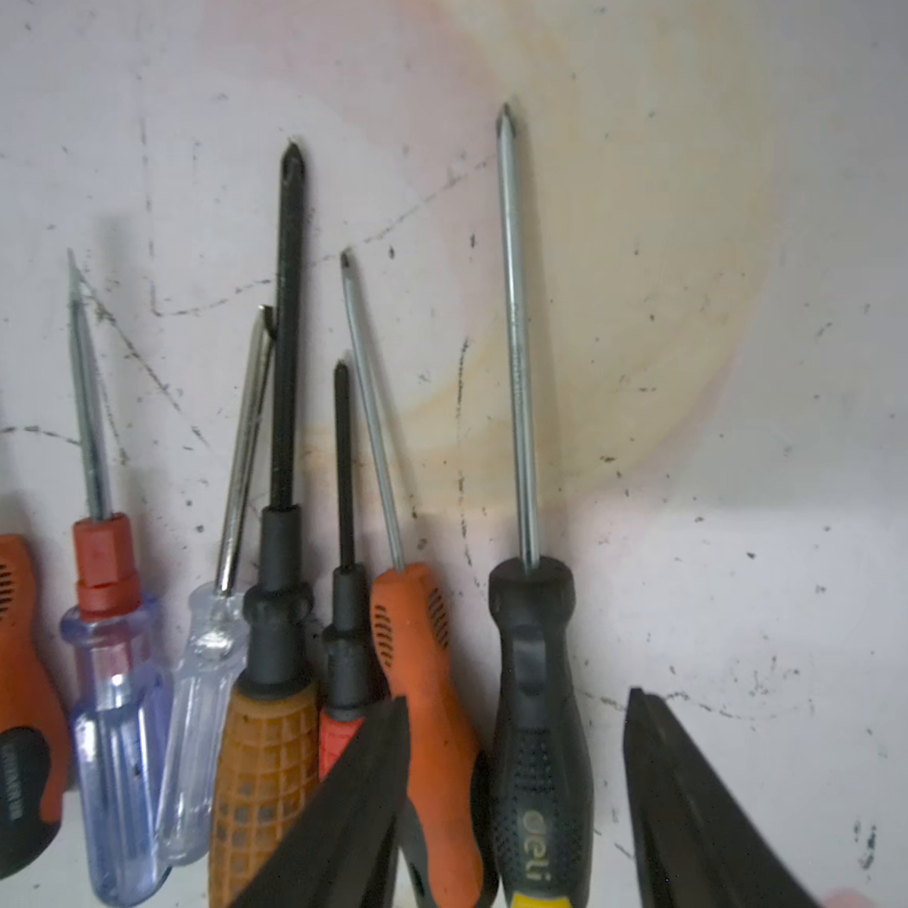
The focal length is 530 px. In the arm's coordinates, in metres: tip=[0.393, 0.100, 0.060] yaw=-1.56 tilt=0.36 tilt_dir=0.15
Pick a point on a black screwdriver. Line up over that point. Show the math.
Black screwdriver: pixel (536, 698)
Where the gripper would land: (520, 650)
Gap right in the picture ≈ 0.004 m
Gap up in the picture ≈ -0.011 m
Picture right, in the arm's axes = (cos(yaw), sin(yaw)) = (cos(-1.56), sin(-1.56)) = (0.011, -1.000)
Picture up, in the arm's axes = (-sin(yaw), cos(yaw)) = (1.000, 0.011)
Move = gap right · picture right + gap up · picture up = 0.004 · (0.011, -1.000) + (-0.011) · (1.000, 0.011) = (-0.011, -0.004) m
Goal = tip + move = (0.393, 0.100) + (-0.011, -0.004) = (0.382, 0.096) m
Length of the move = √((-0.011)² + (-0.004)²) = 0.012 m
Already lined up (within 0.02 m)? 0.012 < 0.02, so yes
